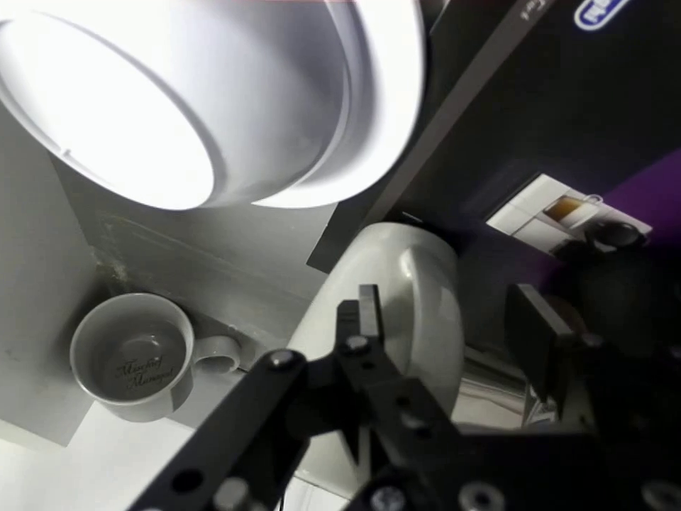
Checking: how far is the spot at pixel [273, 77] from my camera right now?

5.0 inches.

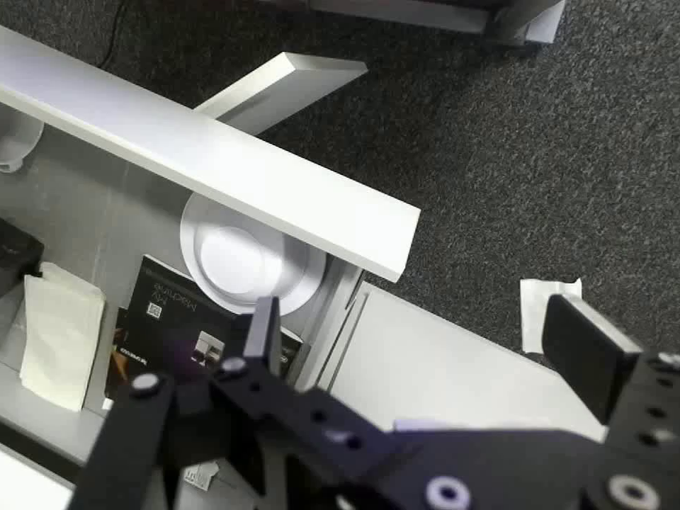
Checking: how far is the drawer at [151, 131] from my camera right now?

15.3 inches.

